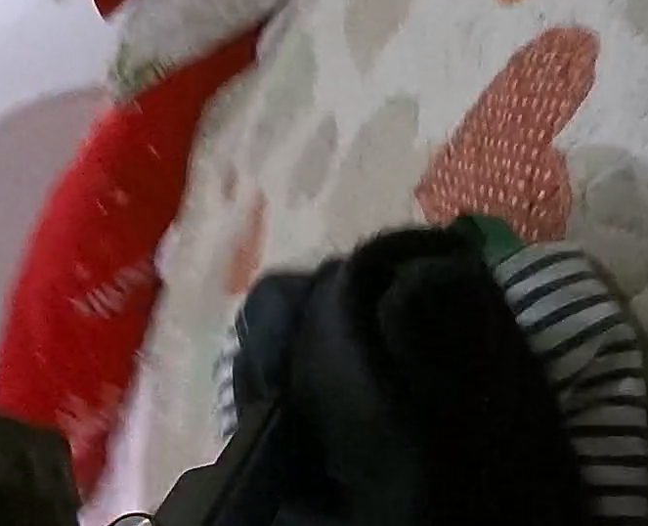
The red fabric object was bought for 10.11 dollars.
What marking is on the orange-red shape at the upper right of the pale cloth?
Small pale dashes
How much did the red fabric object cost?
10.11 dollars
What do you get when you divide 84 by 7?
Dividing 84 by 7 gives 12.
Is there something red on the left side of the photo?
Yes, there is a long red object on the left side.
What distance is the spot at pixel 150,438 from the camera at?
62.8 cm
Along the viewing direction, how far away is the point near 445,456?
9.8 cm
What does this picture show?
A dark, soft-looking item and some striped fabric lie on a pale bedspread-like cloth with leaf shapes, beside a long red fabric object.
